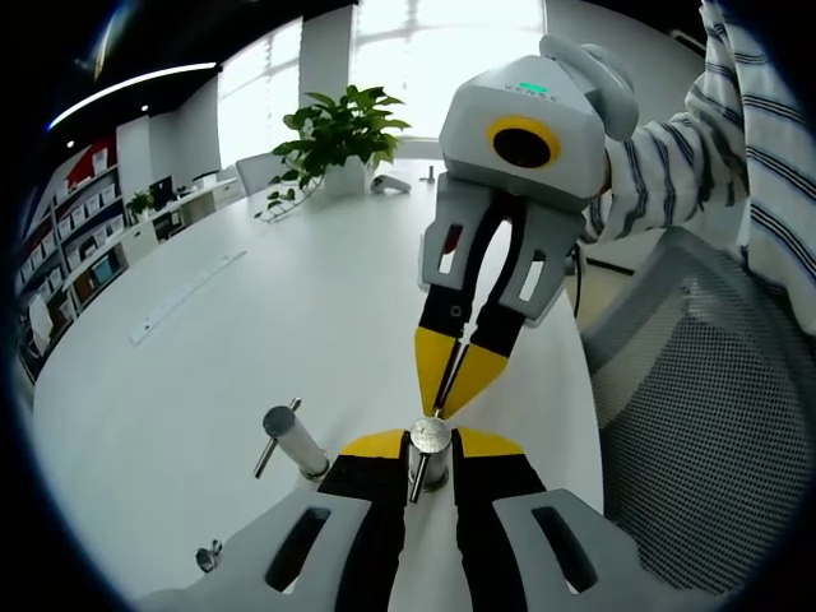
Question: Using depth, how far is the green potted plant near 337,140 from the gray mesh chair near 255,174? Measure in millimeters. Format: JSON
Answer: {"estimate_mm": 720}

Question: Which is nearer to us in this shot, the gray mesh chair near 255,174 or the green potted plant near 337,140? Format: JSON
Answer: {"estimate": "green potted plant"}

